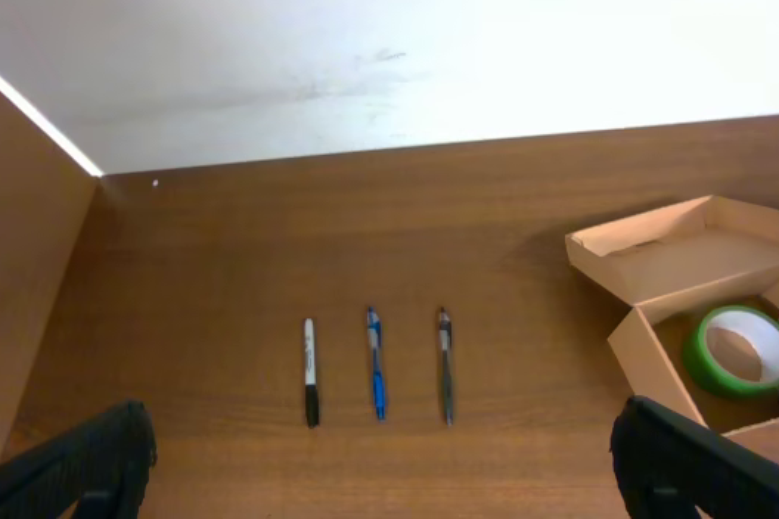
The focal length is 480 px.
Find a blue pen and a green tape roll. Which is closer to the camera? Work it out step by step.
Blue pen: pixel (374, 317), depth ~ 61.6 cm
Green tape roll: pixel (747, 322), depth ~ 50.1 cm
Depths: 50.1 < 61.6
Closer: green tape roll
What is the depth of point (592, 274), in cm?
55.7
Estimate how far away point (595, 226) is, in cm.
64.9
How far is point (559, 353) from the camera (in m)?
0.57
